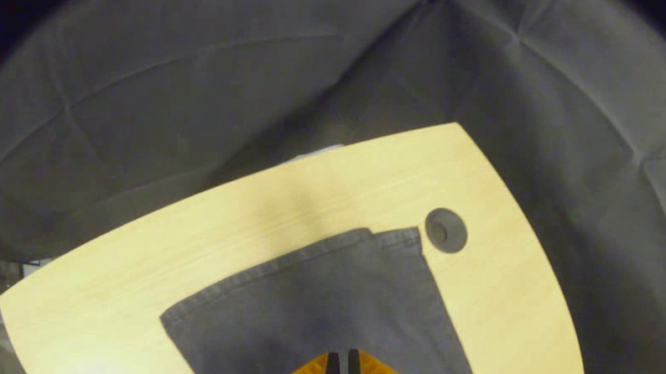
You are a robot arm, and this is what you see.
<question>Report the depth value at pixel (302, 228). I need it in cm.</question>
<answer>Around 26.5 cm</answer>
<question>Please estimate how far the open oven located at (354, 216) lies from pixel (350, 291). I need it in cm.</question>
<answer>No open oven in view</answer>
<question>is the light wooden table located at (522, 327) closer than 40 cm to the camera</question>
<answer>Yep</answer>
